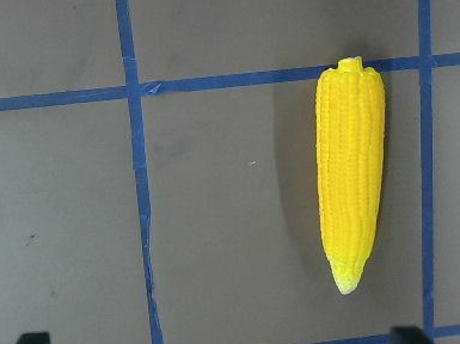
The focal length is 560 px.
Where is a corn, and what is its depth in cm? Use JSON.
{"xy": [349, 90], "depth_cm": 40.6}
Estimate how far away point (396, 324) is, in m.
0.488
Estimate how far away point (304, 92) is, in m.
0.446
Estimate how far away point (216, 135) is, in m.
0.447
